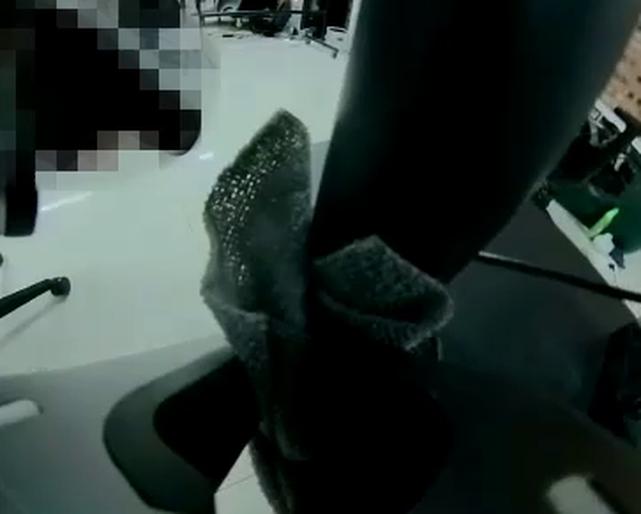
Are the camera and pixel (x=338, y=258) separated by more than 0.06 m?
yep
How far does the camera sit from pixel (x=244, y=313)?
0.087 m
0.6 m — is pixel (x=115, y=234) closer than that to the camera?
nope
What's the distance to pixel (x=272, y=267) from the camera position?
0.097 m
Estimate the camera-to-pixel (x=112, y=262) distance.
0.690 m
